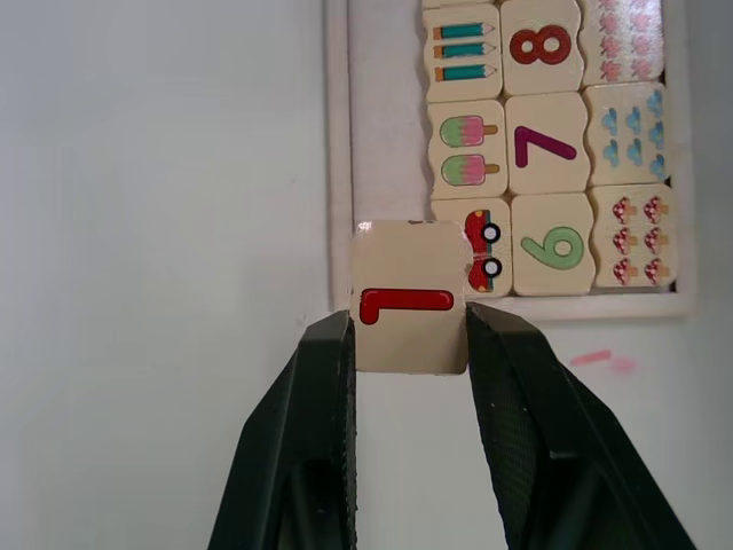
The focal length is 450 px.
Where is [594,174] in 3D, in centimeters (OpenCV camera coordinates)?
(8.0, -3.5, 15.7)

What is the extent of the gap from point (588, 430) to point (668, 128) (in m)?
0.140

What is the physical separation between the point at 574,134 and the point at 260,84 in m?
0.117

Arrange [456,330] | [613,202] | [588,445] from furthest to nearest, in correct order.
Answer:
[613,202]
[456,330]
[588,445]

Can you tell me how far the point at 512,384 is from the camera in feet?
0.233

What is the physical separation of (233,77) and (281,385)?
14.2 cm

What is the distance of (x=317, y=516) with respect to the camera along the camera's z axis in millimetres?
62

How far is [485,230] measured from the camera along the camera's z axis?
0.159 metres

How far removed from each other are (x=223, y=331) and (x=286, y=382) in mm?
105

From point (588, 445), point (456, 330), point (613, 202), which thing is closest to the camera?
point (588, 445)

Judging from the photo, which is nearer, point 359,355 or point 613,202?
point 359,355

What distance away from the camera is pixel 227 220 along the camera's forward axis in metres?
0.172

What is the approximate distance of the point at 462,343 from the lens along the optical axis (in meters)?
0.099

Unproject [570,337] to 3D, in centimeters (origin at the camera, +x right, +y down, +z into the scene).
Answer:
(7.3, 2.2, 16.0)

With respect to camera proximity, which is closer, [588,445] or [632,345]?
[588,445]

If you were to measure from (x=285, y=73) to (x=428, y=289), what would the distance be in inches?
4.59

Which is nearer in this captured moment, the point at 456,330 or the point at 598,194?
the point at 456,330

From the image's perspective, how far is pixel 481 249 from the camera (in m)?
0.159

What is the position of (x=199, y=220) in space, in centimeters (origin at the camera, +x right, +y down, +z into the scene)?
(-6.4, -2.1, 17.3)

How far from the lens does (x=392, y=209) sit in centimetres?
16.4

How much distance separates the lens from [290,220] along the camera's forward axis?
17.0 centimetres

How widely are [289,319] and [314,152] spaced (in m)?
0.063

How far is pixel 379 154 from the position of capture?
0.166 meters
